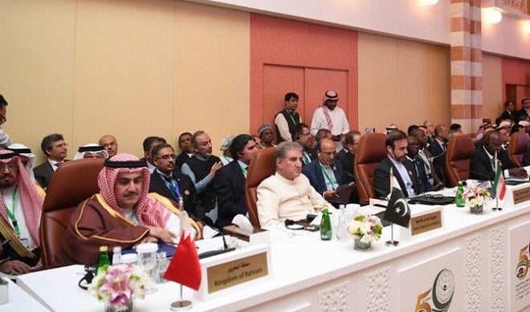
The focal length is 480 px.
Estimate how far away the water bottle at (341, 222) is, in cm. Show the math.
Edges: (341, 204), (341, 240)
Actual size ≈ 18.0 cm
Size in pixels = 240 - 204 = 36 px
Distance from the camera = focal length * actual size / size in pixels = 480 * 18.0 / 36 = 240.0 cm
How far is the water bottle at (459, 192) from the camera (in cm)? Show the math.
Edges: (459, 181), (460, 207)
Actual size ≈ 17.6 cm
Size in pixels = sqrt((460 - 459)^2 + (207 - 181)^2) = 26 px
Distance from the camera = focal length * actual size / size in pixels = 480 * 17.6 / 26 = 324.9 cm
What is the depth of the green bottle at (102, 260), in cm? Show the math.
Edges: (102, 245), (98, 273)
Actual size ≈ 10.2 cm
Size in pixels = sqrt((102 - 98)^2 + (273 - 245)^2) = 28 px
Distance from the camera = focal length * actual size / size in pixels = 480 * 10.2 / 28 = 174.9 cm
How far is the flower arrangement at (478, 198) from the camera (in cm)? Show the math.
Edges: (464, 196), (489, 196)
Actual size ≈ 15.7 cm
Size in pixels = 489 - 464 = 25 px
Distance from the camera = focal length * actual size / size in pixels = 480 * 15.7 / 25 = 301.4 cm
